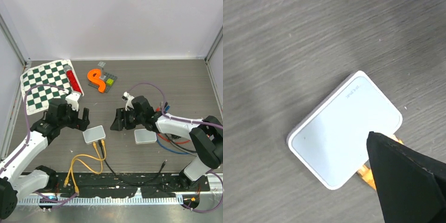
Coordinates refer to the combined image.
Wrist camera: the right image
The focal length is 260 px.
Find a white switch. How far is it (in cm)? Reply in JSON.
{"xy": [345, 129], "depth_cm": 25.0}
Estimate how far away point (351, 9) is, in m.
0.275
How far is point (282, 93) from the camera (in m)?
0.265
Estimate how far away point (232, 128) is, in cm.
25.9
